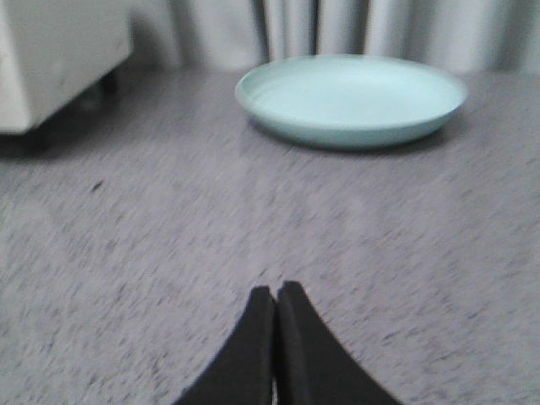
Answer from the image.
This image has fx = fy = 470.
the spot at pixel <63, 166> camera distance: 358 mm.
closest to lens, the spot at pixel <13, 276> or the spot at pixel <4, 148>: The spot at pixel <13, 276>.
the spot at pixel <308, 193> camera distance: 321 mm.
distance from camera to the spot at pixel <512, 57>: 578 mm.
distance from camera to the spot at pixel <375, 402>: 67 mm.
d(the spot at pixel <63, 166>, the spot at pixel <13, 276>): 129 mm.
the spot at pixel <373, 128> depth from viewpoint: 343 mm.
